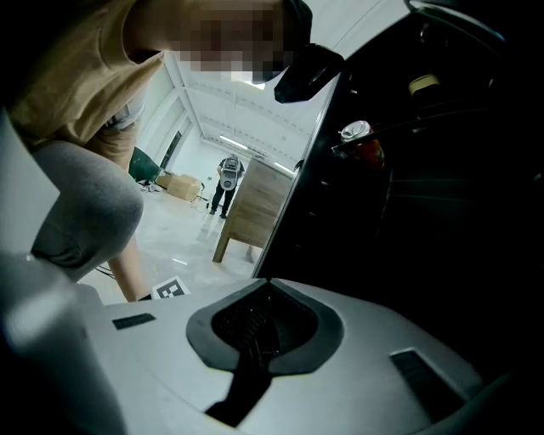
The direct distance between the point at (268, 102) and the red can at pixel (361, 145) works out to 3.83m.
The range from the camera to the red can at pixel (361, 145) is 0.20m.
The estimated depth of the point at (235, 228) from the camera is 0.85m.
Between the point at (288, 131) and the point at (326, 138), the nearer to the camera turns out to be the point at (326, 138).
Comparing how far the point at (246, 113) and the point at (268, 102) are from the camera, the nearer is the point at (268, 102).
